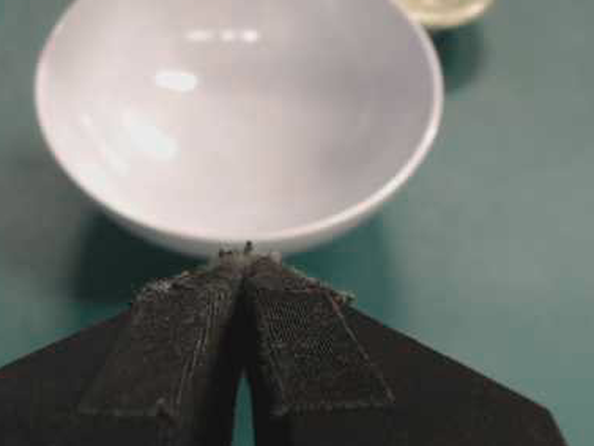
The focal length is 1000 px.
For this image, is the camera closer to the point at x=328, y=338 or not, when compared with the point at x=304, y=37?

yes

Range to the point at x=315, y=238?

25.5 cm

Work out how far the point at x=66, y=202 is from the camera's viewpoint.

30.6 cm

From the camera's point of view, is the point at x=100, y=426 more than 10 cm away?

no

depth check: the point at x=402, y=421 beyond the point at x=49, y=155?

no

